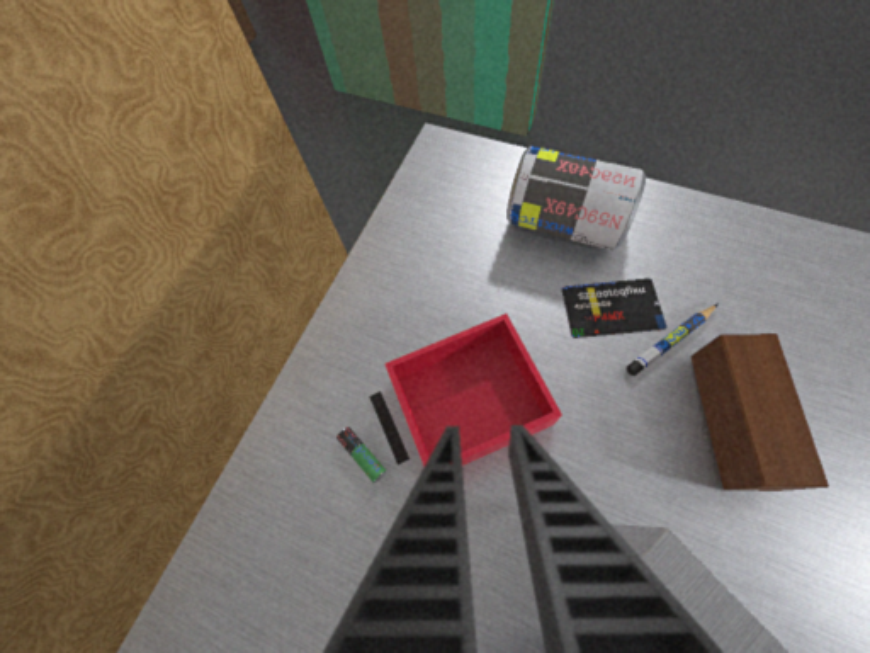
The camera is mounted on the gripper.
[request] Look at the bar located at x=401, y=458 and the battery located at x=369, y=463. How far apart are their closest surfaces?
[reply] 0.4 inches
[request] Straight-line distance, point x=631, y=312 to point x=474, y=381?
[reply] 6.3 inches
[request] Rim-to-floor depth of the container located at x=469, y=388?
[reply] 1.4 inches
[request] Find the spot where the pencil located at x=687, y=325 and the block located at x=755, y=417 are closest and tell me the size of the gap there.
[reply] 0.6 inches
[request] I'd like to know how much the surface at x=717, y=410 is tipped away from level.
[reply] 90°
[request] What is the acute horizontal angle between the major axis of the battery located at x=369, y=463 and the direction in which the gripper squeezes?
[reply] 47°
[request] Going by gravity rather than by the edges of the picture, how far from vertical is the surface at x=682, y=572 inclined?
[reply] 90°
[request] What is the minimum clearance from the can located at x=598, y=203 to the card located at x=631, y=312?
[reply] 1.1 inches
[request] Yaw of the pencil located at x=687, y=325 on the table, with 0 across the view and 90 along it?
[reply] 35°
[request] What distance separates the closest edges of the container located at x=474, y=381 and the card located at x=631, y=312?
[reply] 2.1 inches
